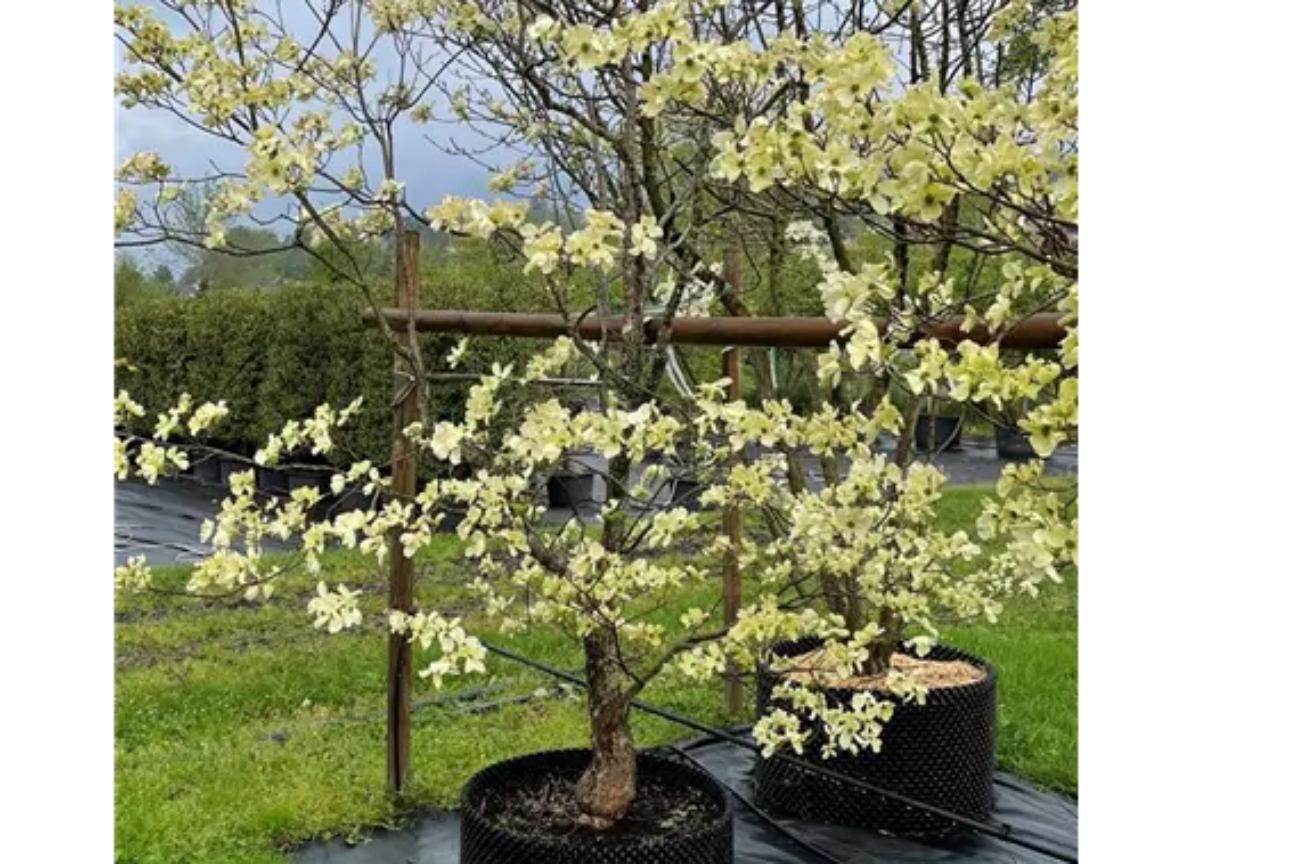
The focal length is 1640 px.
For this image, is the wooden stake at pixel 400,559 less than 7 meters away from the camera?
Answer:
Yep
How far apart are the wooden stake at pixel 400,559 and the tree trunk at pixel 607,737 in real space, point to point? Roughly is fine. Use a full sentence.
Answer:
From the wooden stake at pixel 400,559 to the tree trunk at pixel 607,737 it is 1.1 meters.
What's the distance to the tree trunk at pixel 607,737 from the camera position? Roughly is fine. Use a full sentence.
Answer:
From where the picture was taken, the tree trunk at pixel 607,737 is about 3.6 meters away.
